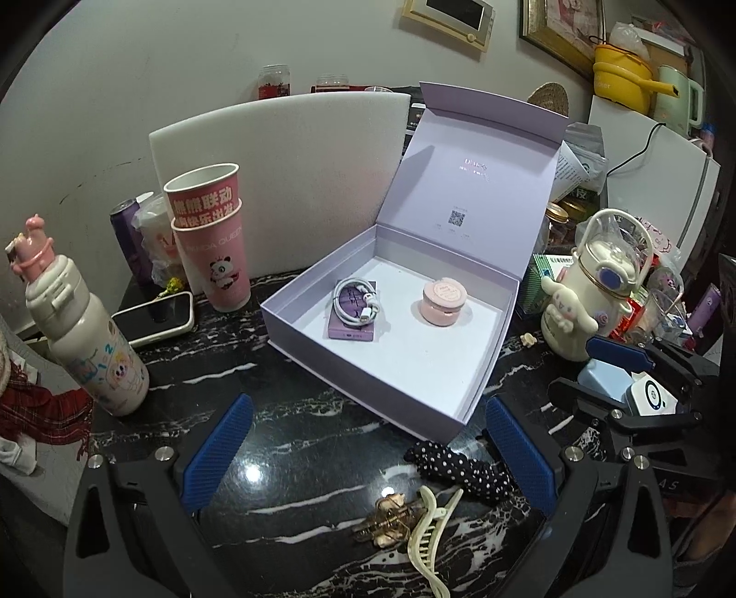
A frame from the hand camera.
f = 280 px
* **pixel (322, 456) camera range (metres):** 0.22
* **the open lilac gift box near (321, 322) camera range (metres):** 0.33
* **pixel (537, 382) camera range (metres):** 0.28
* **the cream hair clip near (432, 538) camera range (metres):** 0.16
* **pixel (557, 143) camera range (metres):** 0.28
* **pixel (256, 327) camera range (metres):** 0.33
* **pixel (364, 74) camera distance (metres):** 0.42
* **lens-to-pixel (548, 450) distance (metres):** 0.07
